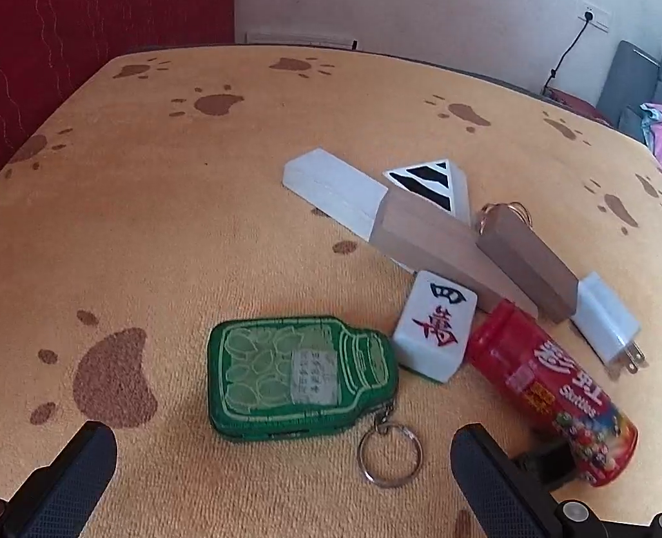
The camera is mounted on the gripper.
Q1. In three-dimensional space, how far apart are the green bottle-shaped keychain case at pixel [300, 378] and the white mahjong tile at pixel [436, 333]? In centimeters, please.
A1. approximately 5.6 centimeters

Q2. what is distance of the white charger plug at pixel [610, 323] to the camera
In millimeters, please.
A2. approximately 166 millimeters

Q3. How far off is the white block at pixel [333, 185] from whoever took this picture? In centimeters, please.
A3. approximately 20.6 centimeters

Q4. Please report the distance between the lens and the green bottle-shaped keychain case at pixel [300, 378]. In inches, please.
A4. approximately 5.0 inches

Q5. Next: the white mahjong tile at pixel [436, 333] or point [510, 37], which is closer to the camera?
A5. the white mahjong tile at pixel [436, 333]

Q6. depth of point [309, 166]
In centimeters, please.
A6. approximately 21.4 centimeters

